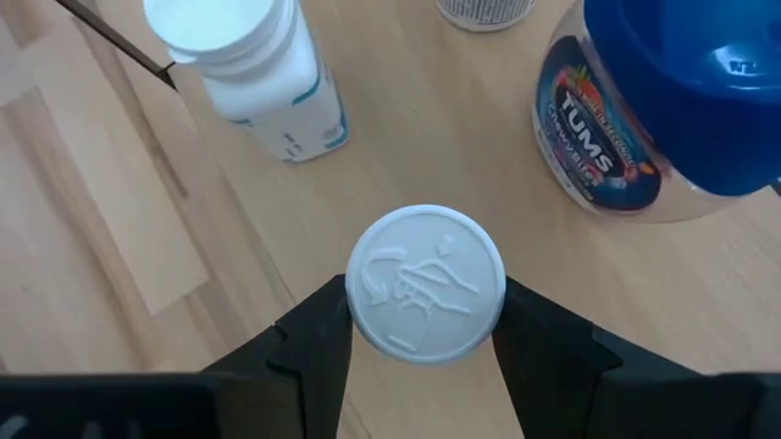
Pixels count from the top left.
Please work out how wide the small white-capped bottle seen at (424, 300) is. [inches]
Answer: Just about 1.5 in.
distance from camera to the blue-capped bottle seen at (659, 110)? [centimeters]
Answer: That's 9.5 cm.
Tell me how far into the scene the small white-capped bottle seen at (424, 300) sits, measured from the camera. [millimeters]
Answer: Roughly 93 mm from the viewpoint.
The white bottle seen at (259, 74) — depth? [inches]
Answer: The white bottle seen at (259, 74) sits about 4.7 in away.
